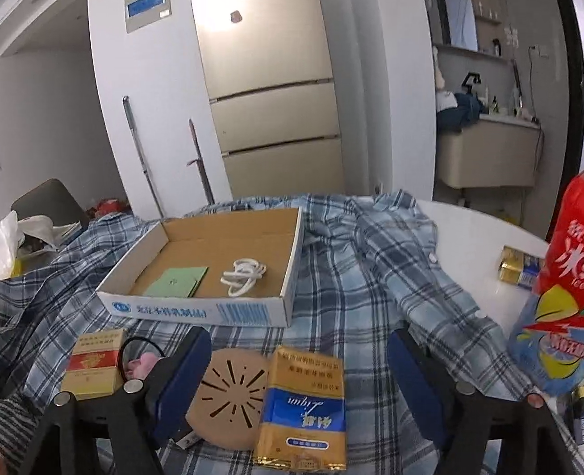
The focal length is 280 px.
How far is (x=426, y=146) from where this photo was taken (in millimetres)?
1190

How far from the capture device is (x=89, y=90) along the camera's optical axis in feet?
7.931

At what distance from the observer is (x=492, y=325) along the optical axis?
194 mm

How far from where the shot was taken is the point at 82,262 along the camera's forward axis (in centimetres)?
39.5

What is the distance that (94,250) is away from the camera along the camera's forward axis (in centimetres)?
42.6

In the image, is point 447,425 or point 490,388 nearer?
point 447,425

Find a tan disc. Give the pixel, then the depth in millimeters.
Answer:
(231, 400), 162 millimeters

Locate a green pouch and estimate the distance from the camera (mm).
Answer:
[177,282], 326 mm

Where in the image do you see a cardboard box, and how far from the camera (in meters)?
(204, 310), 0.251 meters

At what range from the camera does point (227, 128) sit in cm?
109.1

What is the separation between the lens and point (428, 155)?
1.211 m

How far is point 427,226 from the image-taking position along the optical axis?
33.2cm

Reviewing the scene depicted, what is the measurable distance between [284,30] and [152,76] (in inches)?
38.56

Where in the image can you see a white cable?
[246, 275]

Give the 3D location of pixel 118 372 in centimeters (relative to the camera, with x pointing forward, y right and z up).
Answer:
(17.0, -14.2, -10.6)

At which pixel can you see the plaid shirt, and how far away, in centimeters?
[387,281], 24.0 centimeters

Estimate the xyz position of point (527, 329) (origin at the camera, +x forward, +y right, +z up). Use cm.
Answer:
(14.6, 18.5, -6.8)

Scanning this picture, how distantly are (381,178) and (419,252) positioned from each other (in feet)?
4.240

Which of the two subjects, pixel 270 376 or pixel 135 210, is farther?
pixel 135 210

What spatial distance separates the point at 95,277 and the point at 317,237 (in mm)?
367

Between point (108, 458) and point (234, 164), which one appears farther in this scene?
point (234, 164)

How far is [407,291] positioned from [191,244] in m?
0.327
